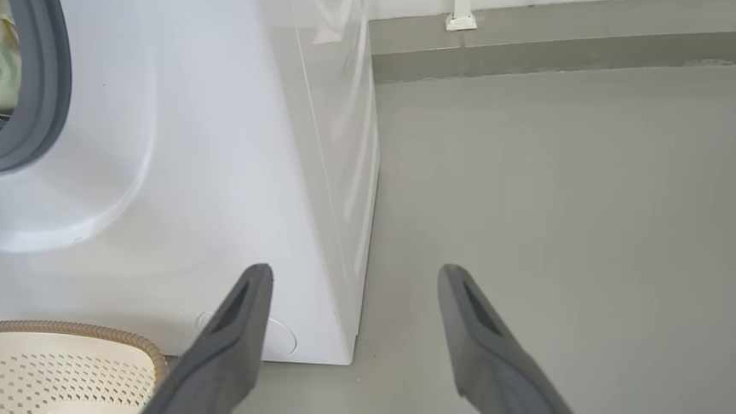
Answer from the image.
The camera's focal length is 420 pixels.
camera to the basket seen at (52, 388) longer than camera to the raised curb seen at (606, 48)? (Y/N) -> N
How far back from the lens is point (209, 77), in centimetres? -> 22.3 centimetres
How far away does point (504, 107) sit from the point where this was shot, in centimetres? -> 87.1 centimetres
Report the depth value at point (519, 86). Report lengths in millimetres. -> 931 millimetres
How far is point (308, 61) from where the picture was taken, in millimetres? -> 274 millimetres
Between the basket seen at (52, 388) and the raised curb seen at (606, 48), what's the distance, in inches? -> 45.3 inches
